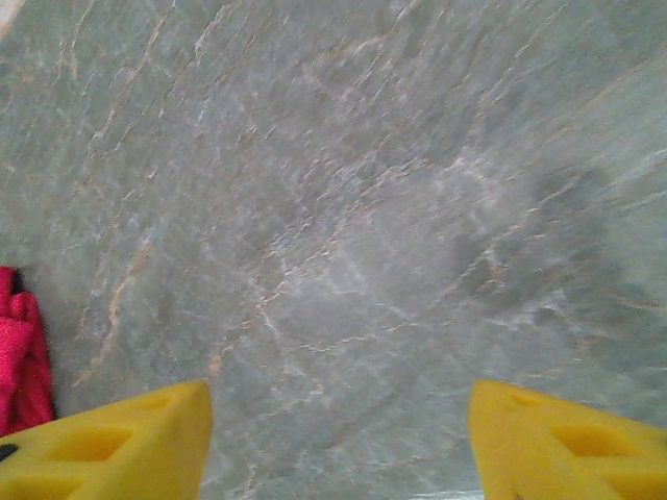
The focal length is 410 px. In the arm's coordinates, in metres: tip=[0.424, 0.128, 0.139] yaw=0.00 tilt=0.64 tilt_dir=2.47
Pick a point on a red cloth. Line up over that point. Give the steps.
Red cloth: pixel (26, 395)
Going straight down, the gripper lands at: (461, 305)
Offset right in the picture ≈ -0.380 m
Offset up in the picture ≈ -0.119 m
Picture right, in the arm's axes = (cos(yaw), sin(yaw)) = (cos(0.00), sin(0.00)) = (1.000, 0.000)
Picture up, in the arm's axes = (-sin(yaw), cos(yaw)) = (0.000, 1.000)
Move = offset right × picture right + offset up × picture up = -0.380 × (1.000, 0.000) + (-0.119) × (0.000, 1.000) = (-0.380, -0.119) m
Target = tip + move = (0.424, 0.128) + (-0.380, -0.119) = (0.044, 0.009) m
Length of the move = √((-0.380)² + (-0.119)²) = 0.398 m
Lined up before moving (within 0.02 m)? 0.398 ≥ 0.02, so no
